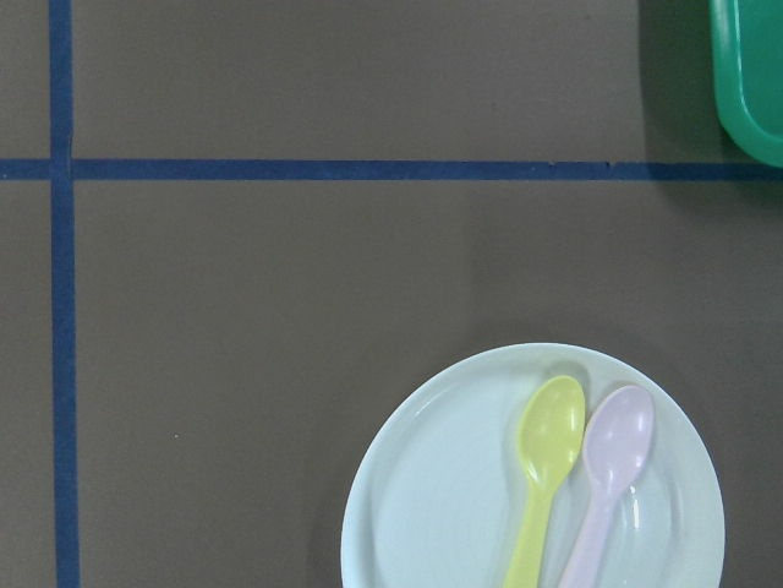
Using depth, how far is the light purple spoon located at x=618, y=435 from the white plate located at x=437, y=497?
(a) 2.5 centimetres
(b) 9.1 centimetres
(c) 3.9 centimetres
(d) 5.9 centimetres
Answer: b
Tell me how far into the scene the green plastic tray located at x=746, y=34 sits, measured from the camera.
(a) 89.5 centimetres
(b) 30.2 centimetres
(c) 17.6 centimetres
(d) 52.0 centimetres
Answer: b
